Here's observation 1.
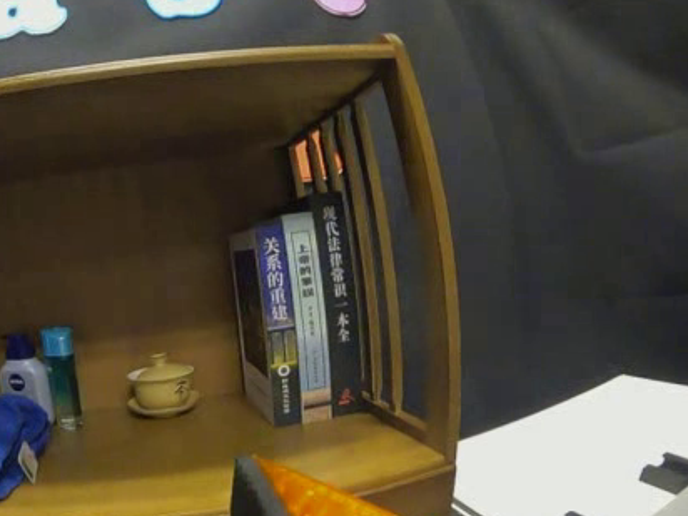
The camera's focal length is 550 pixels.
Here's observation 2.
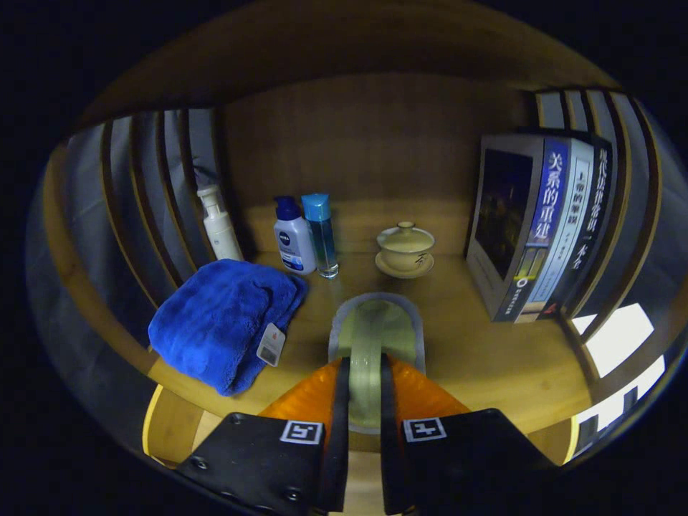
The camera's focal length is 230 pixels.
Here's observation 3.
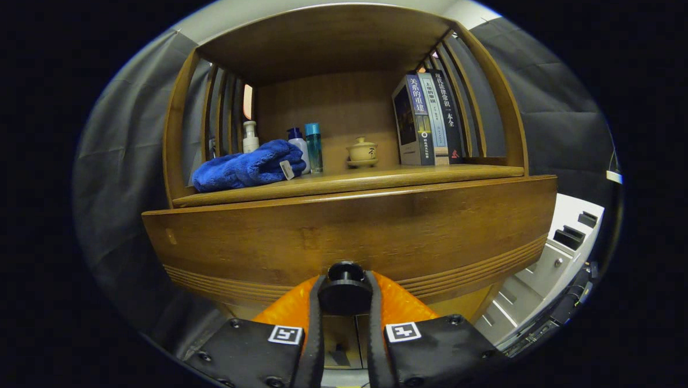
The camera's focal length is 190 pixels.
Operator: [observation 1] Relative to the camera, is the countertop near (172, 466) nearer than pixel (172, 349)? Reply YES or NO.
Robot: YES.
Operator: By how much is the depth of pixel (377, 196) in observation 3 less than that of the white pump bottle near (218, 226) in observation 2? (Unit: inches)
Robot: 7.2 in.
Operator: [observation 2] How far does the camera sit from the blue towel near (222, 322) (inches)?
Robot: 8.0 in.
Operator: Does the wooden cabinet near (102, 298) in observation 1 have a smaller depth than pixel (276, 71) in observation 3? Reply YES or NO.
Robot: NO.
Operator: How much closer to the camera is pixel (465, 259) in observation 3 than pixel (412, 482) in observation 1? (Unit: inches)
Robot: 11.3 in.
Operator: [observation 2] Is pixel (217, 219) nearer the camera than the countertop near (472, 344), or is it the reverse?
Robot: The countertop near (472, 344).
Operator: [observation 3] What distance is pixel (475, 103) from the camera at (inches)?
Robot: 10.6 in.
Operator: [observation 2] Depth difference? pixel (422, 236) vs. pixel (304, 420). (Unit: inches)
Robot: 10.3 in.
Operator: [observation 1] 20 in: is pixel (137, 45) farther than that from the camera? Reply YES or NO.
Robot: YES.
